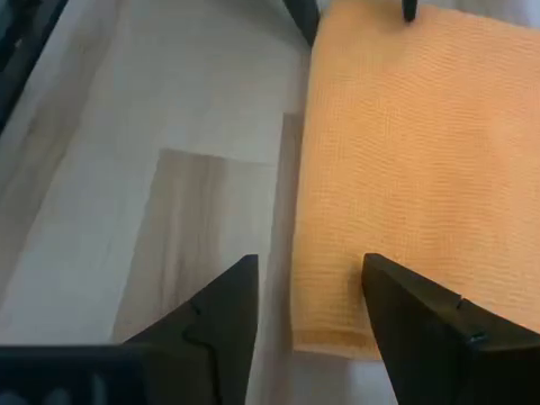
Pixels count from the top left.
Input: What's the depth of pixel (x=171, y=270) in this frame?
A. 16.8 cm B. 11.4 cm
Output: B. 11.4 cm
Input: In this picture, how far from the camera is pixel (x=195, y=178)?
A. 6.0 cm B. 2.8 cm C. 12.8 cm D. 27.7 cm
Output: C. 12.8 cm
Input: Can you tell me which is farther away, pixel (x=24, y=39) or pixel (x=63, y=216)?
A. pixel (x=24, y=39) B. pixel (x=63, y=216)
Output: A. pixel (x=24, y=39)
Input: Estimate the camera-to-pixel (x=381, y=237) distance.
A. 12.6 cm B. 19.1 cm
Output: A. 12.6 cm
